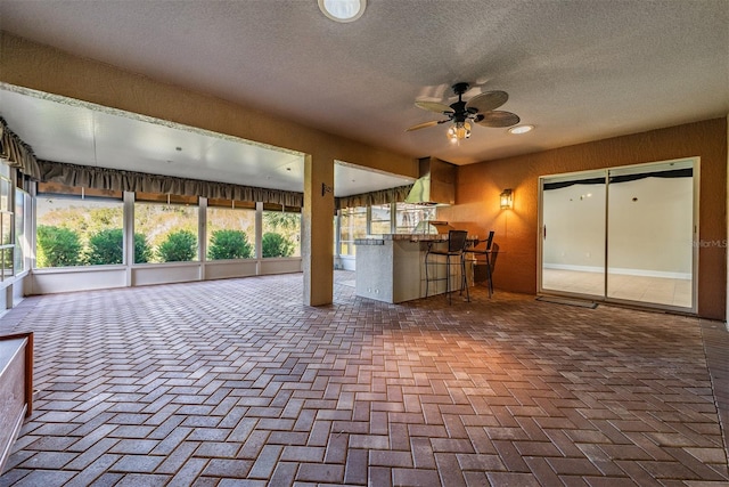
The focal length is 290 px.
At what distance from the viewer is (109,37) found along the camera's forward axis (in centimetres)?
225

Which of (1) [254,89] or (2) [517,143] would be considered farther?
(2) [517,143]

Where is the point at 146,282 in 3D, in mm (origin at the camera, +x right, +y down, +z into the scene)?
(-4784, 849, 6363)

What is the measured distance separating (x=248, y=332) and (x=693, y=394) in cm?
364

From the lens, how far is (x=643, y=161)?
13.6 ft

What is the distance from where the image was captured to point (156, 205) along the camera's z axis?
256 inches

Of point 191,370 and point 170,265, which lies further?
point 170,265

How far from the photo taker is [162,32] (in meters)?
2.20

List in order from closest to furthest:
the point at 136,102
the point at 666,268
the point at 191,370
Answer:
the point at 191,370 < the point at 136,102 < the point at 666,268

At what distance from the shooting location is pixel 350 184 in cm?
731

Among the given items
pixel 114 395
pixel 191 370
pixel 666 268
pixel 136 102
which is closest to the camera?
pixel 114 395

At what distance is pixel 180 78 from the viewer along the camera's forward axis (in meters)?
2.84

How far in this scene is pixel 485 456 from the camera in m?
1.36

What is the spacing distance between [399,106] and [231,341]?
3.14 meters

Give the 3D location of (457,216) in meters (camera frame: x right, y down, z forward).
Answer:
(2.01, -0.59, 6.29)

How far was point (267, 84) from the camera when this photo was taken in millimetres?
2959

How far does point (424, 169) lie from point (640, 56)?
353cm

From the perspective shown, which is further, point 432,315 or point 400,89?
point 432,315

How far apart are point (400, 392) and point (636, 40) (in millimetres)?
3169

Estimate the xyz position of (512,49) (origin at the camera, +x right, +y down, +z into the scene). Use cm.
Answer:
(119, -156, 234)

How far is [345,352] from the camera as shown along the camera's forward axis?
2.60m

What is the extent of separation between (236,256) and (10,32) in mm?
5921

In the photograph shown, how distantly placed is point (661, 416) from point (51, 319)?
590 centimetres
